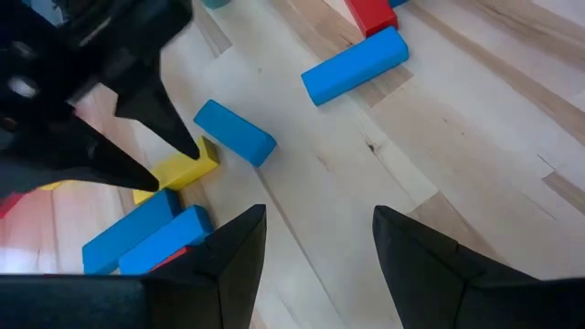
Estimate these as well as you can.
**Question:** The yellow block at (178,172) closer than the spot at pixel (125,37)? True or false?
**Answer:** false

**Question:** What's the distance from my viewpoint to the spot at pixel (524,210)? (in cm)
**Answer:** 15.5 cm

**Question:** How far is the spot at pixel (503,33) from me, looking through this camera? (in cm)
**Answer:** 19.4 cm

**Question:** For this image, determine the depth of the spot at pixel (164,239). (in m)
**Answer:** 0.215 m

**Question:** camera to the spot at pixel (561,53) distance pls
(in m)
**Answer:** 0.177 m

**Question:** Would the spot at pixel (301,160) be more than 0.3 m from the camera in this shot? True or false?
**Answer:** false

